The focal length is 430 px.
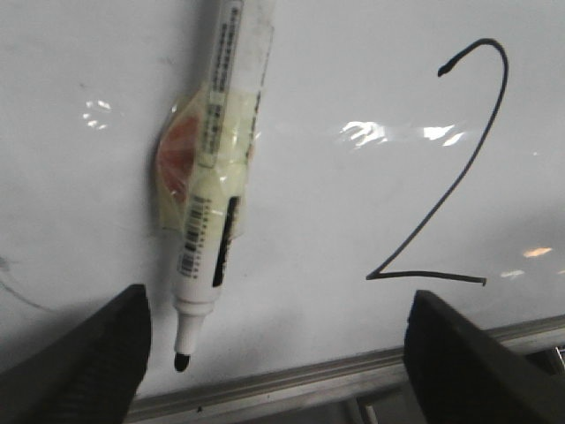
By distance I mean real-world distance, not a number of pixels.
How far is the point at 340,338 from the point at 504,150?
0.110m

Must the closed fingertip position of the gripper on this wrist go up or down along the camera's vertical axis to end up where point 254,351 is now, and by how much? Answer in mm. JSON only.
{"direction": "down", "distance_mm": 27}

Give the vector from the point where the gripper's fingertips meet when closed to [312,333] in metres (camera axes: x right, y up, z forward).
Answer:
(0.013, -0.023, 0.061)

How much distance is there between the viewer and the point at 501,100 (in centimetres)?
18.5

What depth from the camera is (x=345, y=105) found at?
6.02 inches

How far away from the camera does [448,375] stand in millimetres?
92

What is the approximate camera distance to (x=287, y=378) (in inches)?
7.03

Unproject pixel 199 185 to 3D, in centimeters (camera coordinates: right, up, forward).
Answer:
(-2.2, 0.2, 11.7)

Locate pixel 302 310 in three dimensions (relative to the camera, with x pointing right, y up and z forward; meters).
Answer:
(0.008, -0.046, 0.172)

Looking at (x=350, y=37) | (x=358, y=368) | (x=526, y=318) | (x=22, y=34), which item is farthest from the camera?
(x=526, y=318)

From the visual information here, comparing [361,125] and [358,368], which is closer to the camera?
[361,125]

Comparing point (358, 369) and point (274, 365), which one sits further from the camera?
point (358, 369)

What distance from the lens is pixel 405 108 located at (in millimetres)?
165

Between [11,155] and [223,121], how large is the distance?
0.184 ft

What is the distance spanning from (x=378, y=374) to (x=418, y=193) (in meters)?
0.086

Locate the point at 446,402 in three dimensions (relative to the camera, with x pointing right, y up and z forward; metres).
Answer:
(0.035, -0.044, 0.093)

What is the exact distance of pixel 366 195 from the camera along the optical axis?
0.169 m

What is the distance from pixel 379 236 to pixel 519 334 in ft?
0.437

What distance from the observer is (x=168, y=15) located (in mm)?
120

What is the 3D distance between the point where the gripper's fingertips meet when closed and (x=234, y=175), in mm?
40

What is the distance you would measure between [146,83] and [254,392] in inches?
4.83

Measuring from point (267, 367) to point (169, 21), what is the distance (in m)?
0.129

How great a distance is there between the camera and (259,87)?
4.64 inches

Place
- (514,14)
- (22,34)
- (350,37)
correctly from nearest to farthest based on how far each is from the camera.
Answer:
1. (22,34)
2. (350,37)
3. (514,14)

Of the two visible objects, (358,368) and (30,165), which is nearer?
(30,165)

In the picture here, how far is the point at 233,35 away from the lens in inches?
4.38

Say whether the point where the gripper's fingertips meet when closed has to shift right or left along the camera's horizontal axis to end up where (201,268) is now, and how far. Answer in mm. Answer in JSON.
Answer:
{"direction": "left", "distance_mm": 22}
